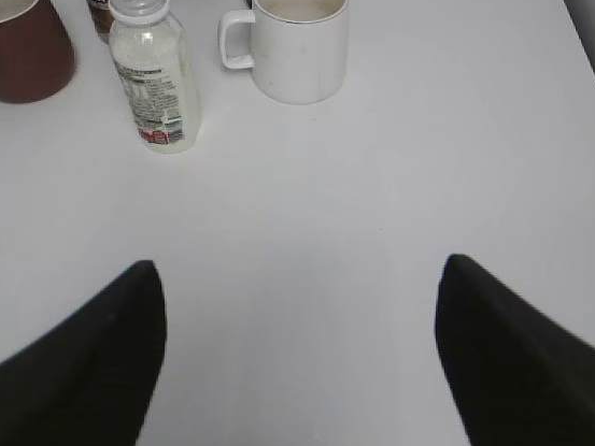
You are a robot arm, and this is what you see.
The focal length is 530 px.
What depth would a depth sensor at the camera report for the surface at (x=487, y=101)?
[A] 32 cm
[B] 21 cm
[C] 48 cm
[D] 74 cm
[C]

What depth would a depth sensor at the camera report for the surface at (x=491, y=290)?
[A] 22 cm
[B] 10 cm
[B]

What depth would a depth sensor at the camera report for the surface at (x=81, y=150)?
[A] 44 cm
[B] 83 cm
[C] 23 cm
[A]

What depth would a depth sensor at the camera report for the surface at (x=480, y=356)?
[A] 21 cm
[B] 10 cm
[B]

